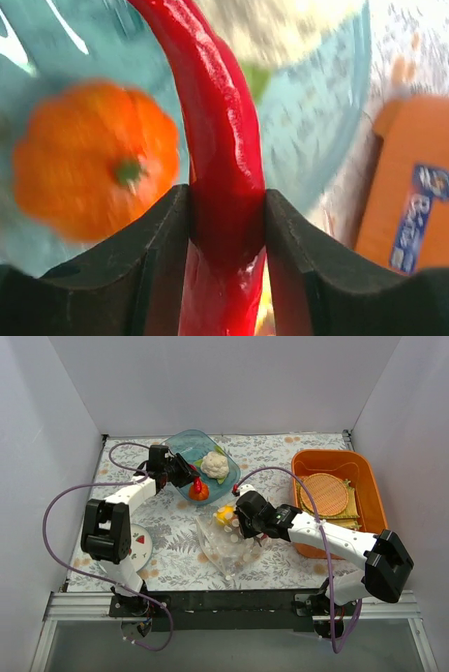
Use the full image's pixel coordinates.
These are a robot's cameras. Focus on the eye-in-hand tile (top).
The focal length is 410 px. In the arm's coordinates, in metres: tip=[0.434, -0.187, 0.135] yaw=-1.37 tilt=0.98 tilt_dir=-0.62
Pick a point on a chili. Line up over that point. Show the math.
Chili: at (218, 132)
Spot straight below the gripper: (142, 165)
Gap right in the image: about -0.012 m (measured in the arm's xy plane; from this camera angle, the point appears right of the landing spot)
Gap up in the image: about 0.027 m
Image right, in the arm's axes = (cos(yaw), sin(yaw)) = (cos(-1.37), sin(-1.37)) = (0.199, -0.980)
Image up, in the arm's axes = (-sin(yaw), cos(yaw)) = (0.980, 0.199)
Move = gap right * image right + gap up * image up = -0.012 * (0.199, -0.980) + 0.027 * (0.980, 0.199) = (0.024, 0.017) m
Goal = tip + move = (0.434, -0.187) + (0.024, 0.017) = (0.458, -0.170) m
Length of the move = sqrt(0.024^2 + 0.017^2) = 0.029 m
Already lined up (within 0.02 m)? 0.029 >= 0.02, so no
